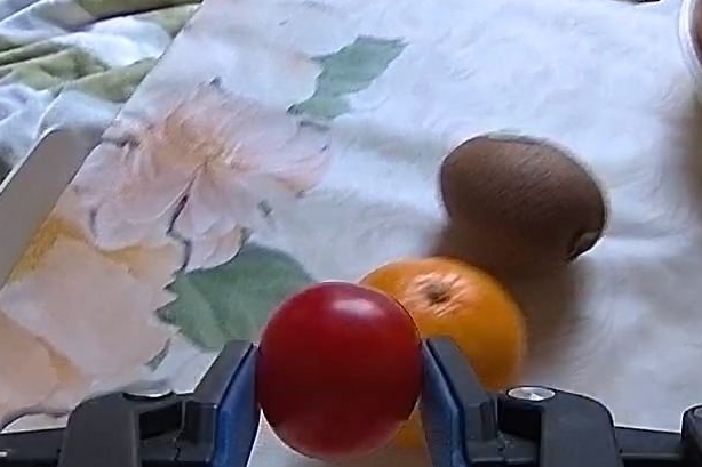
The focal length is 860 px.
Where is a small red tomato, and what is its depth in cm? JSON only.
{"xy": [337, 351], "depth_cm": 13.2}
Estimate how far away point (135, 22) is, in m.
0.72
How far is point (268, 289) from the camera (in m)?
0.29
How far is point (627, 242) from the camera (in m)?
0.31
